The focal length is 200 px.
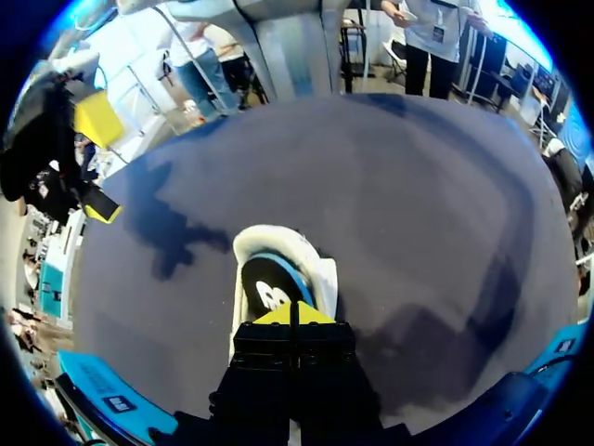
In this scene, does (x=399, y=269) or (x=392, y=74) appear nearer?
(x=399, y=269)

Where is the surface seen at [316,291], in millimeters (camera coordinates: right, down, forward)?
(14, 41, 122)

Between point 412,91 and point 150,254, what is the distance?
1.642 meters

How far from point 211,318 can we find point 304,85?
2.453 ft

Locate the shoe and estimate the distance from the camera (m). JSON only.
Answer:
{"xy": [316, 273], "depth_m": 0.124}

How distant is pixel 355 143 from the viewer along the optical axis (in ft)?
0.970

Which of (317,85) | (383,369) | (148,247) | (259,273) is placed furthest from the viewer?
(317,85)

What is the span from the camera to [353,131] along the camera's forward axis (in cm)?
30.9

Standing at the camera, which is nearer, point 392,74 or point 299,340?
point 299,340

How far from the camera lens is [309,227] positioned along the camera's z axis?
25.0cm

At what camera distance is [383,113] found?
1.048 feet

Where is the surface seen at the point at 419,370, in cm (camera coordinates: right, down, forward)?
(14.5, 16.6, 14.7)

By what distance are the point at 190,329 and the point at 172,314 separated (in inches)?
1.73

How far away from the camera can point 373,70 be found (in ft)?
5.878

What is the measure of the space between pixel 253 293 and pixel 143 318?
0.281 metres

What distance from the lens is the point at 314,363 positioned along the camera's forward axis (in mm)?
63

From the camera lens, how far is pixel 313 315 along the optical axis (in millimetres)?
94

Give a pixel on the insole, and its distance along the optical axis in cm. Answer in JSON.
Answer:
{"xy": [269, 287], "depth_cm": 12.9}

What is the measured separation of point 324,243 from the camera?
237 mm
